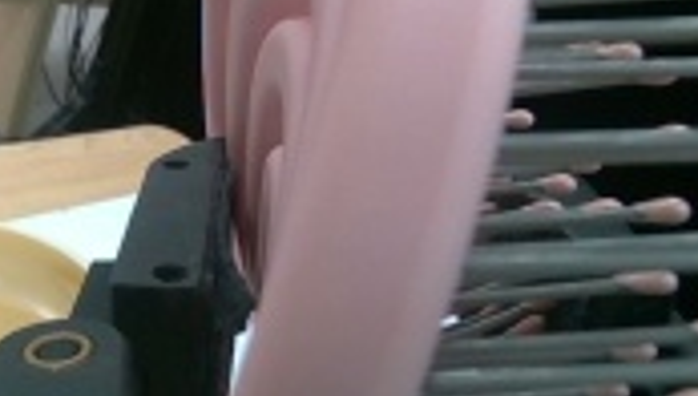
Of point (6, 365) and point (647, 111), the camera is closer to point (6, 365).
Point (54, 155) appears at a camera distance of 23.1 in.
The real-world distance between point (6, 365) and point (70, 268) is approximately 8.9 in.
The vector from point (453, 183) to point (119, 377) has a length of 1.4 in.
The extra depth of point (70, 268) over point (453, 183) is 9.3 in.
